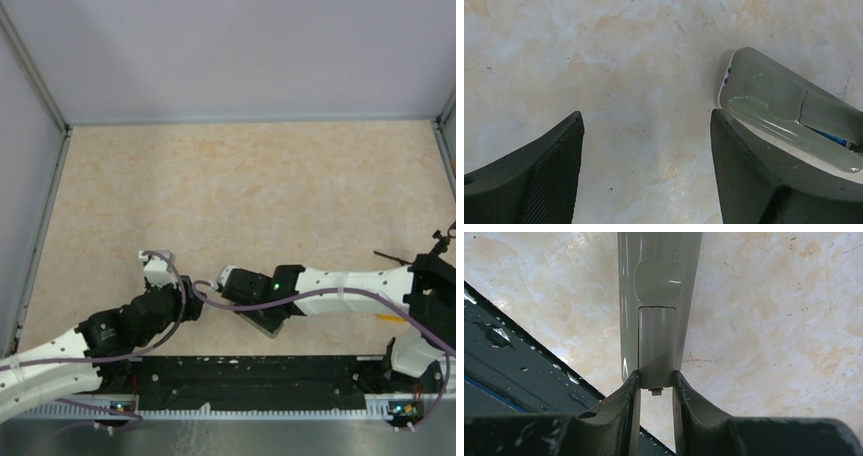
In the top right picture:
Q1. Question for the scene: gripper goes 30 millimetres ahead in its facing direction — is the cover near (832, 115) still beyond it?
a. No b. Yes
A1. b

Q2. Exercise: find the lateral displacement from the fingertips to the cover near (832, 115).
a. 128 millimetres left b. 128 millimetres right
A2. b

